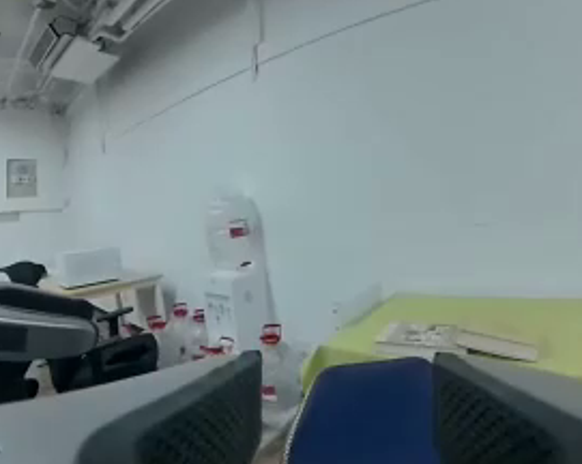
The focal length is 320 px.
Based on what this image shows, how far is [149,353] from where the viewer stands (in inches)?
75.20

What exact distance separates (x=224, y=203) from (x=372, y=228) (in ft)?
3.038

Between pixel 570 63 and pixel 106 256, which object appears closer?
pixel 570 63

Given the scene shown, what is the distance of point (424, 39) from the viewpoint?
52.45 inches

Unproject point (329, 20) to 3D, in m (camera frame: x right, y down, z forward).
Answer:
(0.197, -1.239, 1.666)

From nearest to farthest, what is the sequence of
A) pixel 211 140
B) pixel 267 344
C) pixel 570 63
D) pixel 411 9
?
pixel 570 63, pixel 411 9, pixel 267 344, pixel 211 140

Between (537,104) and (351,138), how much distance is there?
3.045ft

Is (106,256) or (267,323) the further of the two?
(106,256)

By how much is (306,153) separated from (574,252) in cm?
145.7

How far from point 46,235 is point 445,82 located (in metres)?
6.234

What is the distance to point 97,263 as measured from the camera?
2.489 metres

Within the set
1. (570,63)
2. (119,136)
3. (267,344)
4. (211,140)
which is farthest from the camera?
(119,136)

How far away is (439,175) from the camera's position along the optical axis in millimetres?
1374

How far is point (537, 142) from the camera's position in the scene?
1.075 meters

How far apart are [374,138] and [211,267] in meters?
1.320

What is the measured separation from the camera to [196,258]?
2.654 metres

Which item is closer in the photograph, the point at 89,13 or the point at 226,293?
the point at 226,293

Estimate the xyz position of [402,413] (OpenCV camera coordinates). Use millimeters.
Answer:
(255, 444, 706)

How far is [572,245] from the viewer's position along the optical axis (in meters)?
1.029

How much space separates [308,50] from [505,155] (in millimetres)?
1288

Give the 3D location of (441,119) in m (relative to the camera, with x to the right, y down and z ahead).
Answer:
(0.686, -0.519, 1.333)

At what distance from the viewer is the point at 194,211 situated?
8.593 ft

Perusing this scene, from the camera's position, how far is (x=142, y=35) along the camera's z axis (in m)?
3.146
